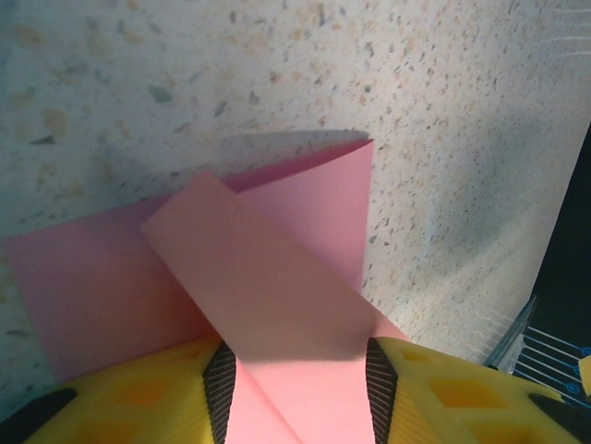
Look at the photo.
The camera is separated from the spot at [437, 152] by 153 mm.
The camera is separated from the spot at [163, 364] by 72 mm.
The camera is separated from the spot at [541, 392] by 62 mm.
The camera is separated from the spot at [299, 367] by 90 mm.
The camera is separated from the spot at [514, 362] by 607 mm.
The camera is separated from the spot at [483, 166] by 203 mm.
